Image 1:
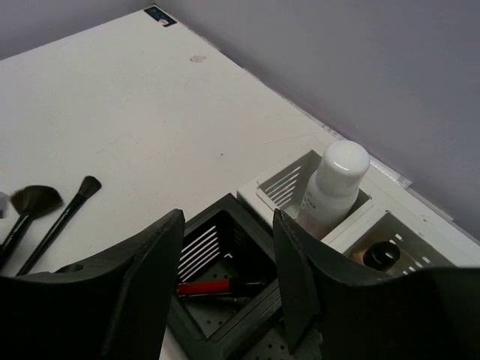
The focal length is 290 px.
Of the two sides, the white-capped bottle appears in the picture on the right.
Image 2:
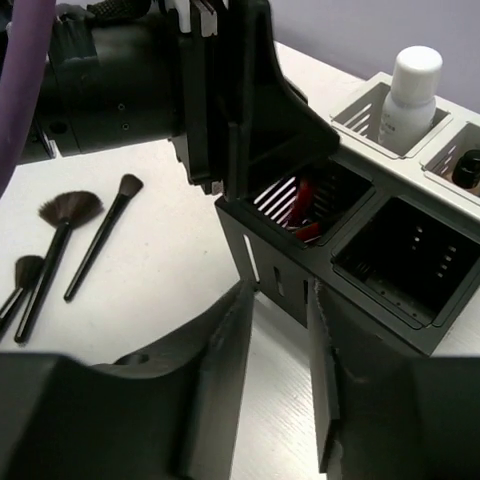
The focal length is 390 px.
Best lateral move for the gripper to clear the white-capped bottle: left.
